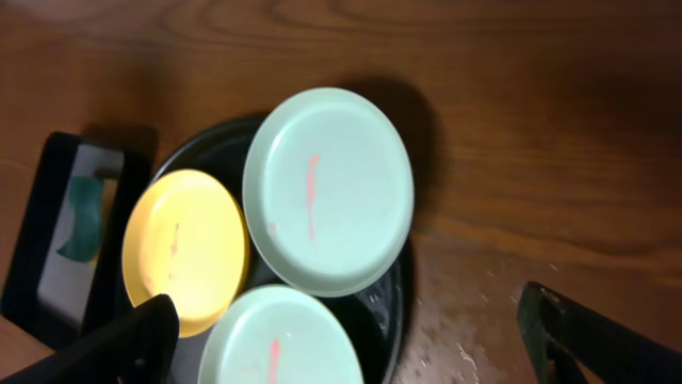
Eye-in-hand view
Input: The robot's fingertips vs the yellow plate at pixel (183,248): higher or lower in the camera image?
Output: Lower.
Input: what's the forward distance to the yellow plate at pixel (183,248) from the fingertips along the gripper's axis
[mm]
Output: 274 mm.
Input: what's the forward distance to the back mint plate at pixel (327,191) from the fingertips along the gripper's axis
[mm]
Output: 234 mm.
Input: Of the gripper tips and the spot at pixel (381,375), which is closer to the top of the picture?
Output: The gripper tips.
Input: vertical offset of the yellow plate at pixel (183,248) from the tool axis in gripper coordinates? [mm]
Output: Down: 163 mm.
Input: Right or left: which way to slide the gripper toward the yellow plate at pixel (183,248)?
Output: Left.
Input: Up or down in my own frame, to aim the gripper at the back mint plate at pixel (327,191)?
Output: Down.
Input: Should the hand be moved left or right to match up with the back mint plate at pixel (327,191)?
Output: Left.
